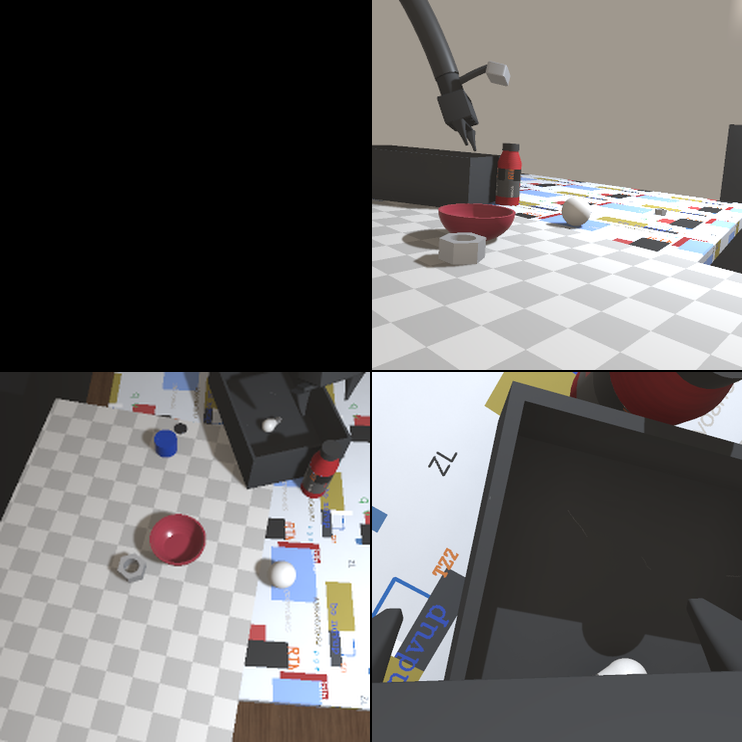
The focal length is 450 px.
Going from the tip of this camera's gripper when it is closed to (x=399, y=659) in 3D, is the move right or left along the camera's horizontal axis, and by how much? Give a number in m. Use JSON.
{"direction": "left", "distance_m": 0.076}

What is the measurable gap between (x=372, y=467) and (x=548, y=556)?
94 millimetres

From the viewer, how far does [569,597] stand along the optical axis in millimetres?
231

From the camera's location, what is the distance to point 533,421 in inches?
6.59

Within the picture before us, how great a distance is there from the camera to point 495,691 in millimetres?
78

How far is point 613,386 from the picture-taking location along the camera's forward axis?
0.158 metres

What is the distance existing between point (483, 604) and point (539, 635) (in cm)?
3.3

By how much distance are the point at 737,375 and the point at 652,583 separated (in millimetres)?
133

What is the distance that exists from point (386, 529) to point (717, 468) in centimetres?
15.2

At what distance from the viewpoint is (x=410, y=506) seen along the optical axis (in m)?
0.214

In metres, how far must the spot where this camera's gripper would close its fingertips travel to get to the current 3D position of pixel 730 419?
0.163

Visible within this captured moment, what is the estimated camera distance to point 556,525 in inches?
8.80

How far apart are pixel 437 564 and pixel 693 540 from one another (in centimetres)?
13.4

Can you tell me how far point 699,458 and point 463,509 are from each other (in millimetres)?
113

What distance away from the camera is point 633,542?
23.2cm

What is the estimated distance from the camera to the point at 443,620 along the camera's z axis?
0.225 m

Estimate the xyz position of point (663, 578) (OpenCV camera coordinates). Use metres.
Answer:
(0.057, 0.011, 0.238)

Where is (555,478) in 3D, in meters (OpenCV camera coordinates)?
(-0.001, -0.039, 0.220)

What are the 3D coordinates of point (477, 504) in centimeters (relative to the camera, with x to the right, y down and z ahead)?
(-3.9, -2.6, 22.0)

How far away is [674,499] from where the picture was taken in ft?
0.764
